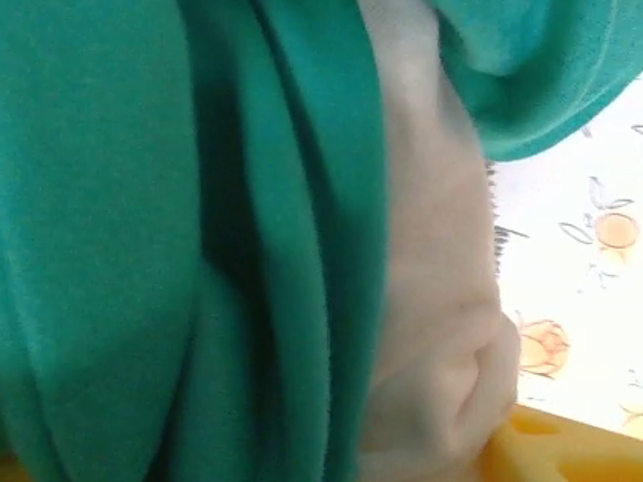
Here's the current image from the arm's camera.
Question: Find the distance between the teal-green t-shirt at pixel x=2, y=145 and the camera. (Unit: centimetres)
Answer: 5.2

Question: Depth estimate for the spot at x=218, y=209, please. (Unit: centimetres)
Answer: 6.6

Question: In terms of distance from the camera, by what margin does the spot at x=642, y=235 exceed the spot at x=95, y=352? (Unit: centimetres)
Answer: 13.4

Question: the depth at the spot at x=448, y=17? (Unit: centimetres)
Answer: 7.2

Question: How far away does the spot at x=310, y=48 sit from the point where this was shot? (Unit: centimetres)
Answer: 6.6

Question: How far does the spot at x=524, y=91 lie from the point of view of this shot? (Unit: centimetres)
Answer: 8.3

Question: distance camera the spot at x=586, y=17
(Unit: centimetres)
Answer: 7.5

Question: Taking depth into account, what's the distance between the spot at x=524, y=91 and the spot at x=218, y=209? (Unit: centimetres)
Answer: 4.6

